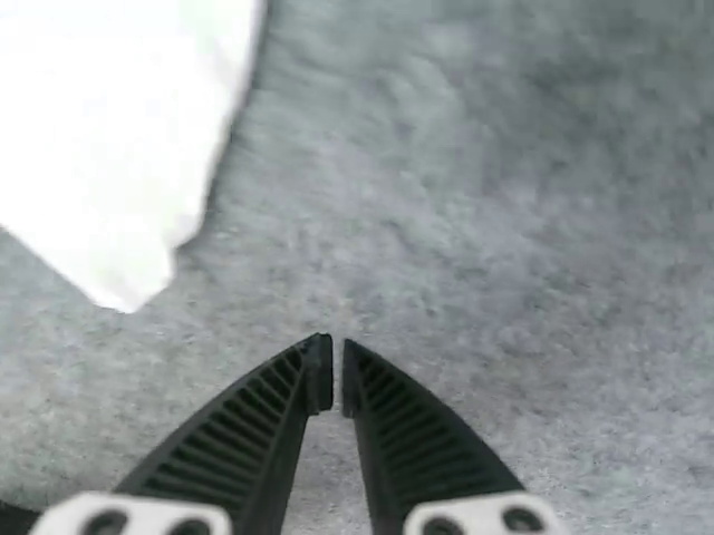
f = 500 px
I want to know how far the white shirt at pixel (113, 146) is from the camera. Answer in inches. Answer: 6.6 in
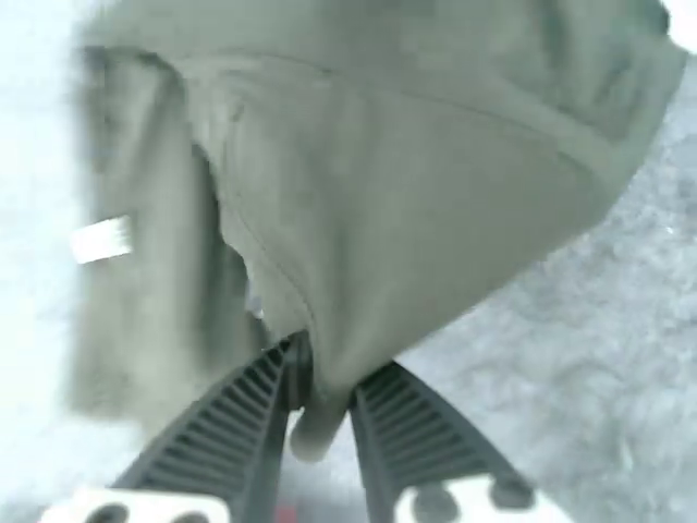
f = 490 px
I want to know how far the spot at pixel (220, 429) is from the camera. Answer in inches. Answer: 3.4 in
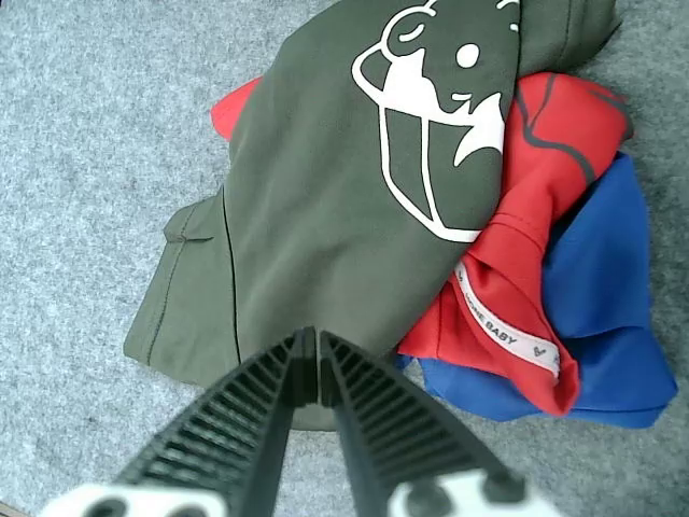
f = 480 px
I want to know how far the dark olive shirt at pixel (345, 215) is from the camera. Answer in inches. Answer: 9.1 in
